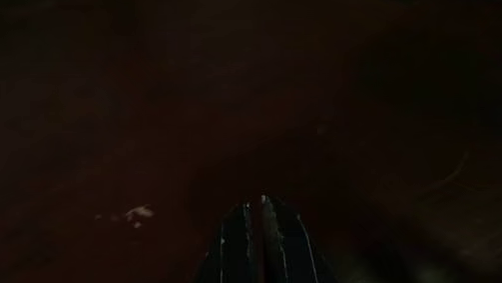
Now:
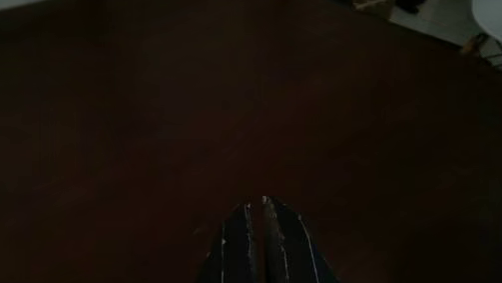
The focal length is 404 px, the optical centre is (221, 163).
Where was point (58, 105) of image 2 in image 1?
[144, 31]
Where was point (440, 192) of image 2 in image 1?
out of view
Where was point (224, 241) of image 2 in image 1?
on the gripper
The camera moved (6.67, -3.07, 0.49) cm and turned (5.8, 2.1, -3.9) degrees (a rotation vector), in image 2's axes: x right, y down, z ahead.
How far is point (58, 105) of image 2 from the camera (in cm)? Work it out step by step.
Match in image 1: (144, 31)
Lens distortion: small
Corrected for the turn = (144, 31) rotated by (-5.8, -2.1, 3.9) degrees = (139, 69)
Disparity in x = 139 - 58 = 81 px
Pixels from centre = 139 - 221 = -82 px
Depth = (focal length * move right - pixels from centre * move ahead) / disparity = (404 * 6.67 - (-82) * 0.49) / 81 = (2694.68 - (-40.18)) / 81 = 2734.86 / 81 = 33.8 cm
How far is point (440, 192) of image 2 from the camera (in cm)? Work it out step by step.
Match in image 1: out of view, so can't triangulate
Estimated depth ~ 27.1 cm
